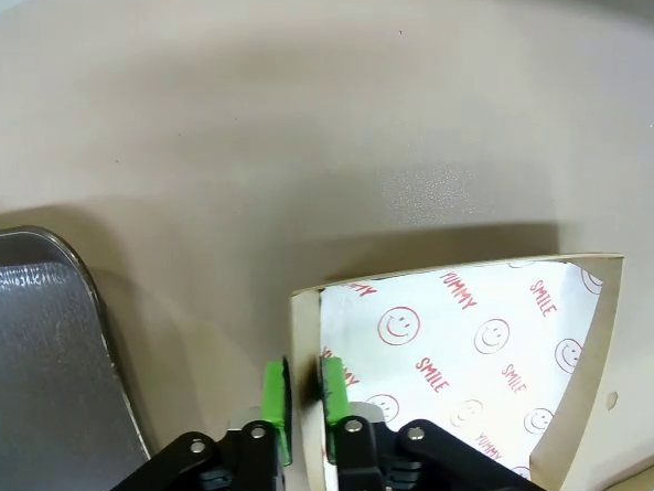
Give the depth of the paper-lined box at pixel 463,351 relative to the camera.
[1] 6.6 inches
[2] 3.9 inches
1
What's the range from the camera to pixel 518,169?
[1] 11.9 inches
[2] 6.3 inches
[3] 3.3 inches
[4] 22.7 inches
2
Give me the range from the camera to pixel 430,195.
[1] 24.5 inches
[2] 3.2 inches
[3] 12.4 inches
[4] 6.3 inches
4
I want to know how far pixel 437,108 is from the camera.
[1] 2.1 inches
[2] 6.0 inches
[3] 4.2 inches
[4] 2.9 inches
2
Work out how far pixel 610,108 is from the camera's viewpoint.
[1] 6.2 inches
[2] 2.5 inches
[3] 3.9 inches
1
Along the viewing direction, how far away is pixel 6,172?
[1] 1.2 inches
[2] 3.3 inches
[3] 5.5 inches
[4] 2.0 inches
3
how far away is pixel 545,284 from the camera in this shot
[1] 13.1 inches
[2] 27.0 inches
[3] 6.4 inches
3
Find the depth of pixel 373,251.
[1] 6.4 inches
[2] 4.2 inches
1
